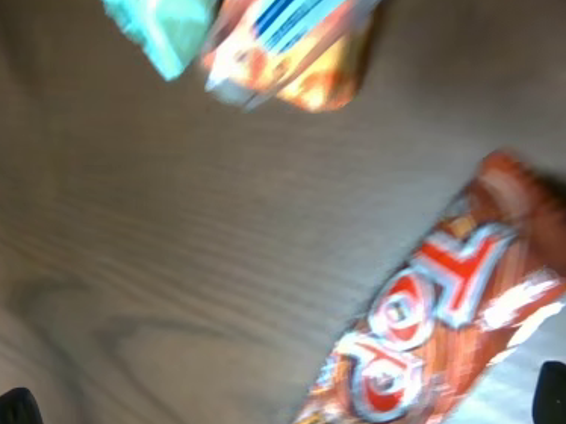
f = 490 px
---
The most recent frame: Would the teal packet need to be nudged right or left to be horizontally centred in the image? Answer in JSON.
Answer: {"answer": "right"}
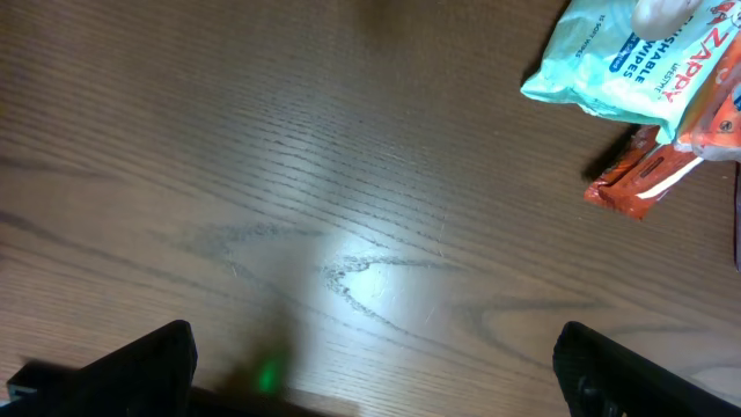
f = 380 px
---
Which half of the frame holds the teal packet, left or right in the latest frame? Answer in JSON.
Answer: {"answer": "right"}
